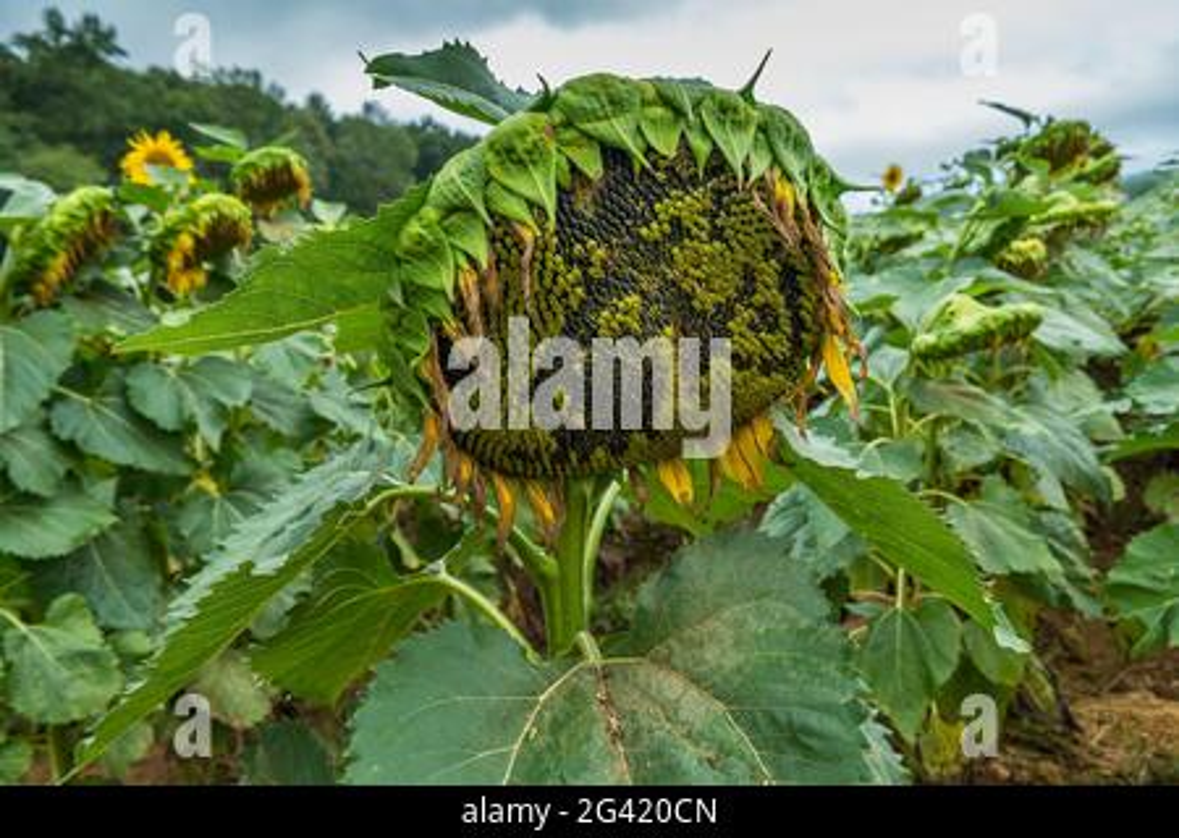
Distance of the large green leaf near (635, 703) from the lens in cm? Just the number.
103.0
between the surface at (328, 658) and the sunflower disc florets near (635, 265) which is further from camera
surface at (328, 658)
How far away does the thick green stem near (569, 572) sit from the point where this was shot in cm? Just the number.
113.5
What distance is there between the sunflower disc florets near (635, 265) and the large green leaf near (635, 703) in cm? Just the number.
23.6
How far is the surface at (808, 195) from where the picture was taken in cm? Just the number.
104.6
Please give distance of the thick green stem near (569, 572) from the surface at (614, 286). In cm, please. Just the number.
21.3
